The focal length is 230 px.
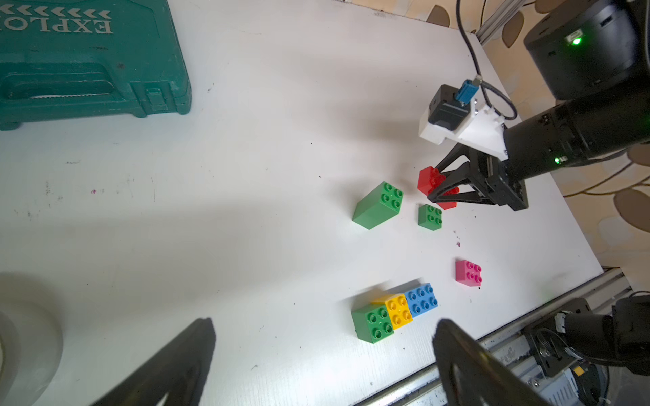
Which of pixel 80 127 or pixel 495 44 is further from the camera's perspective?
pixel 495 44

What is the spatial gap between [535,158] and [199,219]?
1.252 ft

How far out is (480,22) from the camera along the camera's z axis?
71.2cm

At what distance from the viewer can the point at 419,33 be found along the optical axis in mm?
601

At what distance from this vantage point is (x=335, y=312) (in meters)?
0.291

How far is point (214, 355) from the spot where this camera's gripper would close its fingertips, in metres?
0.209

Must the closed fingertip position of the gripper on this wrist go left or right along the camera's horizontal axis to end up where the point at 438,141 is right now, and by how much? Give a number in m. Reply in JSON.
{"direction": "right", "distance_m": 0.132}

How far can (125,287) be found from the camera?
9.14 inches

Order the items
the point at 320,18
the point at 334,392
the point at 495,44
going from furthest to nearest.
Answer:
the point at 495,44, the point at 320,18, the point at 334,392

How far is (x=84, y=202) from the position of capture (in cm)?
24.5

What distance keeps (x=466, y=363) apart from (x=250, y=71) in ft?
1.415

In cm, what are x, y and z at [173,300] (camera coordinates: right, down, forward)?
(-16.2, 9.8, 24.1)

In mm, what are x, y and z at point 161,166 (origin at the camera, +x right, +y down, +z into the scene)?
(-204, -42, 282)

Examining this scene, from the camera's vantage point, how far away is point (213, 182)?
0.296 metres

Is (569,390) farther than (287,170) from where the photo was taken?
Yes

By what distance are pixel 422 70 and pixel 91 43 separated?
0.590 metres

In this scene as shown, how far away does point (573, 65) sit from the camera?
0.599ft

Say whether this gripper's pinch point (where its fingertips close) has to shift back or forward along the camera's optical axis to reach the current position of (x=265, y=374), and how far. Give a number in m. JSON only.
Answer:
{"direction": "forward", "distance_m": 0.150}

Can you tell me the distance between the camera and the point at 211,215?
0.924 ft

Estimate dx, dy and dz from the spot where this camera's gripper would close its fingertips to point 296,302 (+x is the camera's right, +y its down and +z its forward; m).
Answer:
(-0.035, 0.065, 0.184)

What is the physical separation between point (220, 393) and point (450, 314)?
1.050 feet

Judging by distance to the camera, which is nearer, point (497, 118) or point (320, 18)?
point (497, 118)

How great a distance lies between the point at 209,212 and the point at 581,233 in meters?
0.786

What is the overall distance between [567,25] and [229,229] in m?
0.360

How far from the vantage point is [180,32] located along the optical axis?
0.359 meters

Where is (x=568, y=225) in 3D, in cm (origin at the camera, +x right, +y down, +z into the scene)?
(56.6, 4.8, 52.2)

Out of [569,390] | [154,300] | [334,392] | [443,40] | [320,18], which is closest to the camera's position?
[154,300]
